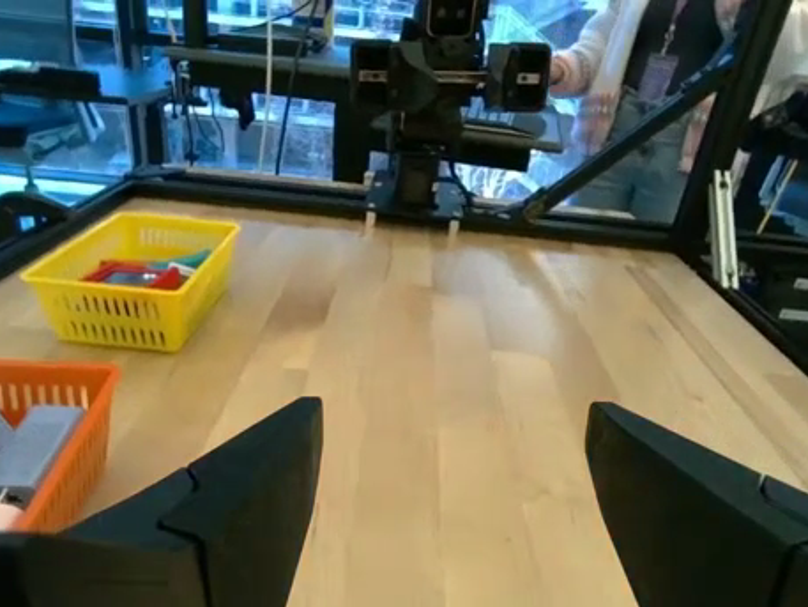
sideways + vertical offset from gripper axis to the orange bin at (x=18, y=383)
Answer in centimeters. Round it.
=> Left by 21 cm, down by 8 cm.
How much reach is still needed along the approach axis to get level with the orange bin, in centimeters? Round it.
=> Approximately 18 cm.
